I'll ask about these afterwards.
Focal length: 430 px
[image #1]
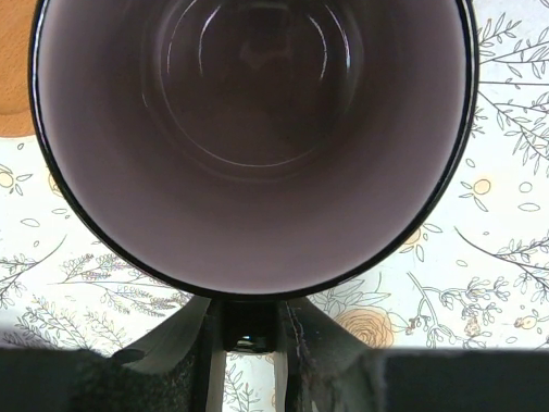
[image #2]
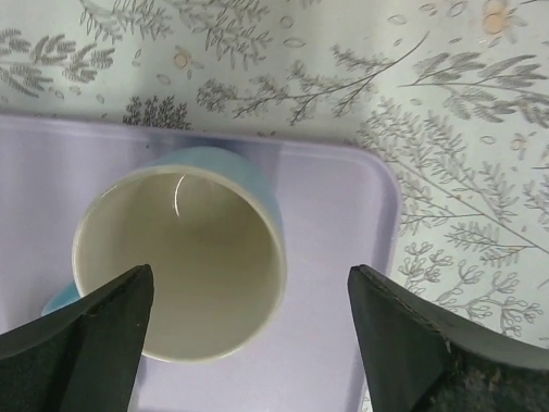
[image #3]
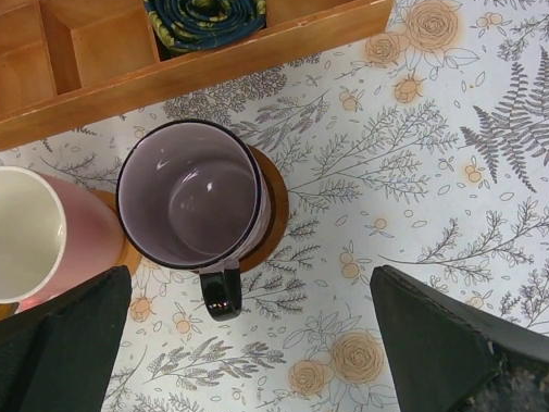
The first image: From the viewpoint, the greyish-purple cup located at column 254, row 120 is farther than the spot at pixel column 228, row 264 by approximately 6.6 cm.
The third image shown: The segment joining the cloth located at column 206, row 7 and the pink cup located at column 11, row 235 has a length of 22.2 cm.
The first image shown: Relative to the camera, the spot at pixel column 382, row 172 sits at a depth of 11.1 cm.
